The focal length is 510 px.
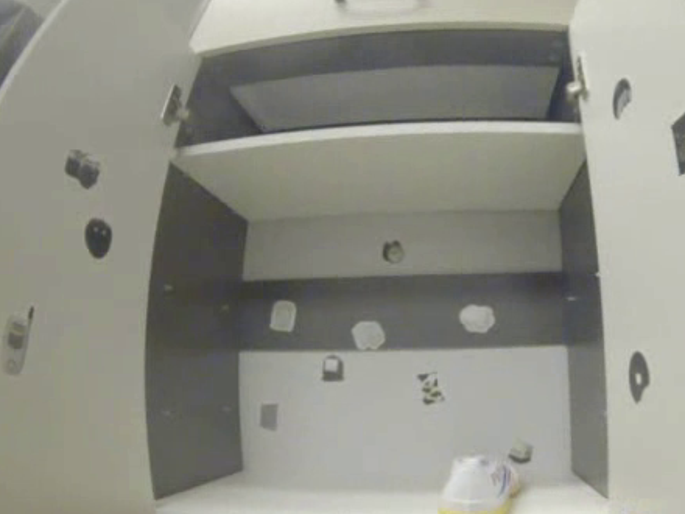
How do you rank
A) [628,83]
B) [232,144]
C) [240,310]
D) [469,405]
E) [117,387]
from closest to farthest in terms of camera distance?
[628,83], [117,387], [232,144], [469,405], [240,310]

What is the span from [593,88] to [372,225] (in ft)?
1.428

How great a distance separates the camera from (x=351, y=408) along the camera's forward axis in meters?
0.708

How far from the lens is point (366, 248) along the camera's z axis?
772 millimetres

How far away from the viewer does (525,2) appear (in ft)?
1.690

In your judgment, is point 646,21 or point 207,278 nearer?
point 646,21

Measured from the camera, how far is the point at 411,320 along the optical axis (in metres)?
0.727

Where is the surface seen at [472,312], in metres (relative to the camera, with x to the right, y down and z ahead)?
(0.191, 0.092, 0.711)

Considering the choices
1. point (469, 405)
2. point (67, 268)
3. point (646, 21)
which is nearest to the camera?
point (646, 21)

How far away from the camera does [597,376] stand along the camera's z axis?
1.536 feet

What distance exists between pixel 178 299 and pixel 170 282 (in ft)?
0.096

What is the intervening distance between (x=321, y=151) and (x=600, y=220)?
0.328 metres

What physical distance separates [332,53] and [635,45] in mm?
406

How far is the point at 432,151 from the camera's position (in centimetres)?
56.9

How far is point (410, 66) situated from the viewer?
629 mm

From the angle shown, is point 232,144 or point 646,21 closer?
point 646,21

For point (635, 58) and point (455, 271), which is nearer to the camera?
point (635, 58)

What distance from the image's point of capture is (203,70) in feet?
2.026

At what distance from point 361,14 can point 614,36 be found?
1.061 feet

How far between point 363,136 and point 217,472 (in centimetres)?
53.0

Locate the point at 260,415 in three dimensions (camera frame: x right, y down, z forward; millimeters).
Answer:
(-137, 268, 732)

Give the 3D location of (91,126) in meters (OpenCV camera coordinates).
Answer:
(-0.244, -0.141, 0.413)

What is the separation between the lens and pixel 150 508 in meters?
0.427
